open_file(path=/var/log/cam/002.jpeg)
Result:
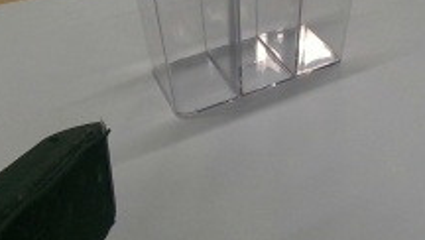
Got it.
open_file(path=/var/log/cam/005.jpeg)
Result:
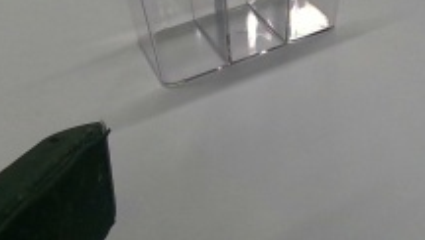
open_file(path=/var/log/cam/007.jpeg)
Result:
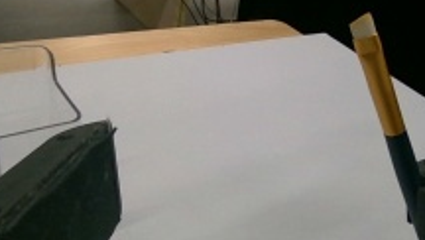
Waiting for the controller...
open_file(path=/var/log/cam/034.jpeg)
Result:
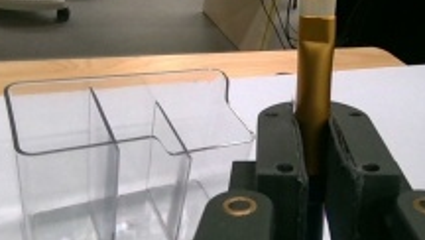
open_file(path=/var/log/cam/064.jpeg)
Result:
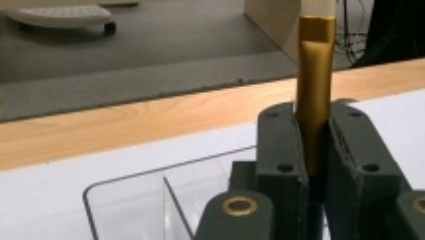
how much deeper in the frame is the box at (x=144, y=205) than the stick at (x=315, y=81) roughly 150 mm
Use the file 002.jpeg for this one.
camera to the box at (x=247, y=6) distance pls roughly 237 mm
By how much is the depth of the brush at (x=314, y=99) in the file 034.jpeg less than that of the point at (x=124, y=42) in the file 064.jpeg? 1745 mm
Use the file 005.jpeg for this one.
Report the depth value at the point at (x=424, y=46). roughly 268 mm
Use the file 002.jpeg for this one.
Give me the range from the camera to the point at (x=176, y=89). roughly 257 mm
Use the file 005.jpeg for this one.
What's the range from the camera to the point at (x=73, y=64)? roughly 287 mm
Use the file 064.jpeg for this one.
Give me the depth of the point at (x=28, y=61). roughly 1663 mm
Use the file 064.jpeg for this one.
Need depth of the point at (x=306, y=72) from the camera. roughly 95 mm
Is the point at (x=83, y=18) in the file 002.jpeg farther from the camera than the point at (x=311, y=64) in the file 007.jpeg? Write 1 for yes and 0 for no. 0
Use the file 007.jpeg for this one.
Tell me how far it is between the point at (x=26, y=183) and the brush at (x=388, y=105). roughly 106 mm
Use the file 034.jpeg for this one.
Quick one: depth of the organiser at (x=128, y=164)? roughly 226 mm
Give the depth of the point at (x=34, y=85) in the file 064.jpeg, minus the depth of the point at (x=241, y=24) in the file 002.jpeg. 1298 mm
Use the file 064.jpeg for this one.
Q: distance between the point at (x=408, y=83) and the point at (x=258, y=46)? roughly 1357 mm
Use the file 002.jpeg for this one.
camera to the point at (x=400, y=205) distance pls roughly 214 mm
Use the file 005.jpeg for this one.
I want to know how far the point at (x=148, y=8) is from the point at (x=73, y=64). roughly 88 mm
